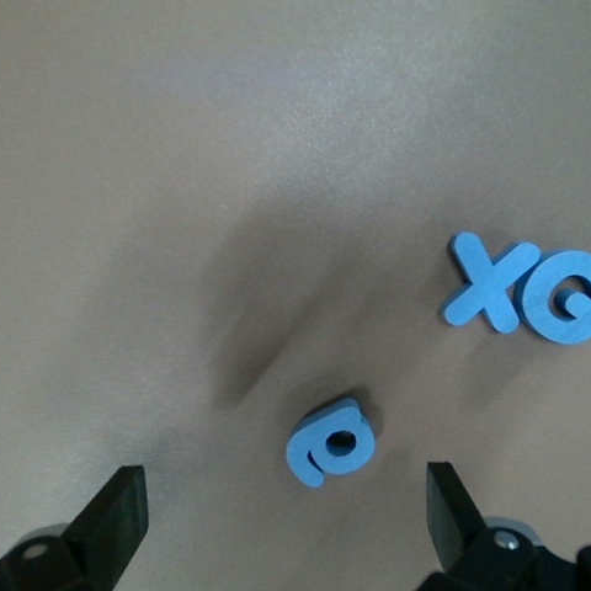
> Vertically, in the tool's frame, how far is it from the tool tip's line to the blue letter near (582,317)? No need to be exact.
up by 0.05 metres
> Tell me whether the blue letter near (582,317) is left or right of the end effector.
right
